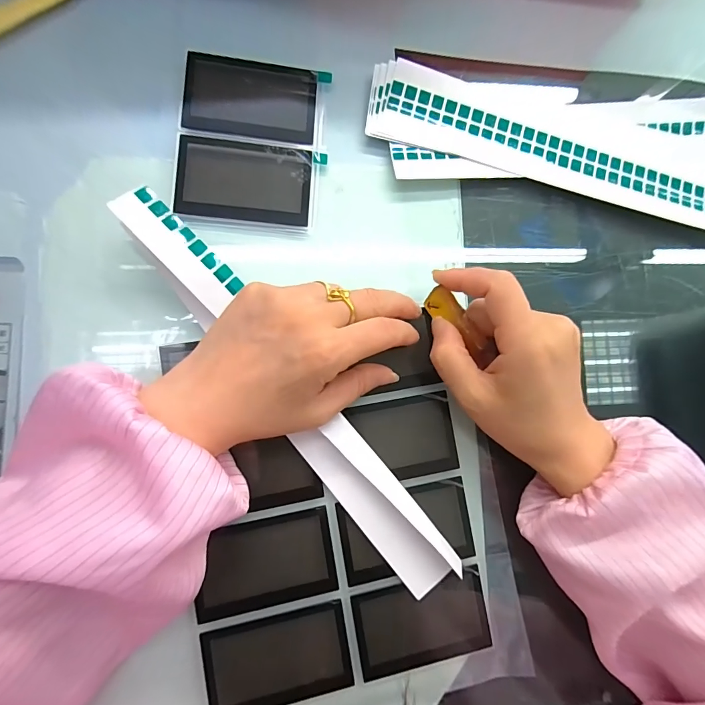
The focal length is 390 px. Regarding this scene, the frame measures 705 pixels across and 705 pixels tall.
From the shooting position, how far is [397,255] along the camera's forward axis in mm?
272

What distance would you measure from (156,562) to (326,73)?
0.305 m

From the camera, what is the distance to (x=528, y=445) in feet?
0.739

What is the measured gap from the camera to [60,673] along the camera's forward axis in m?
0.191

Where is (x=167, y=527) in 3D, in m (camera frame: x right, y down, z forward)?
(-0.077, 0.073, 0.162)

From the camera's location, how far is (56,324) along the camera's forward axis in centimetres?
23.8

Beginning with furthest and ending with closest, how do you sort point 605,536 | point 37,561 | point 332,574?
point 332,574
point 605,536
point 37,561

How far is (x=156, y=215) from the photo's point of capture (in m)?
0.224

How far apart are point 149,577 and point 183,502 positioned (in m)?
0.033

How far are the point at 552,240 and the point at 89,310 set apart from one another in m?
0.316

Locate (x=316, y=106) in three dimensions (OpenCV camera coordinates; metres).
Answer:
(-0.025, -0.169, 0.268)

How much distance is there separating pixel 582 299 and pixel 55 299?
0.351 metres

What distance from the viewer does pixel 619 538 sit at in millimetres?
213

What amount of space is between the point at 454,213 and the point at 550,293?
0.091 meters

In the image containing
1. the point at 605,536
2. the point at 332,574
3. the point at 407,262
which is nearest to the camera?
the point at 605,536

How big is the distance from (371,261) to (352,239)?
0.020 m

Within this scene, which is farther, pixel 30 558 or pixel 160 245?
pixel 160 245

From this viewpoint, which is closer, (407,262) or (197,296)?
(197,296)

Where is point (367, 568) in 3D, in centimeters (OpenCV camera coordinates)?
(1.0, 13.7, 24.7)

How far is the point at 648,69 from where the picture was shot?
0.743 metres

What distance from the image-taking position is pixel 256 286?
21.4 centimetres

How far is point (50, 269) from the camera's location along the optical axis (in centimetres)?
23.9

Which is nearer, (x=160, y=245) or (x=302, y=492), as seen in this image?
(x=160, y=245)
